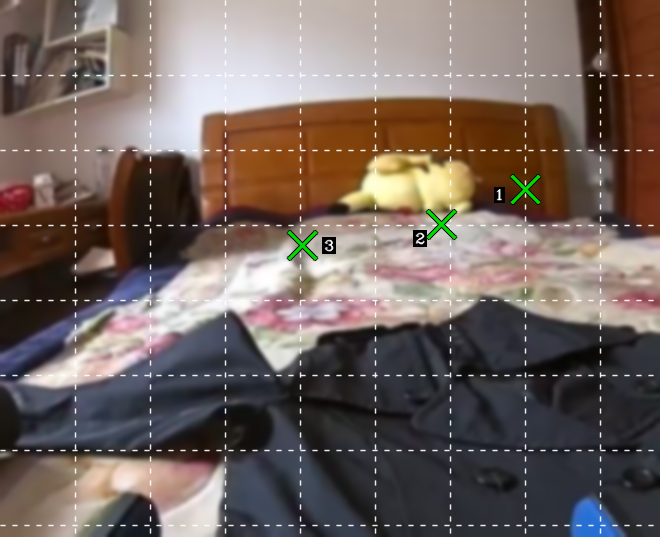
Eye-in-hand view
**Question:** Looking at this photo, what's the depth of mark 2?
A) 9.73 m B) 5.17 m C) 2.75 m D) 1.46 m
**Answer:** D)

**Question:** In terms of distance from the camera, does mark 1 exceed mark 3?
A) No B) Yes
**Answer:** B)

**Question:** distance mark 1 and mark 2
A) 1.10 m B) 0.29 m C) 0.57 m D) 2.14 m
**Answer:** C)

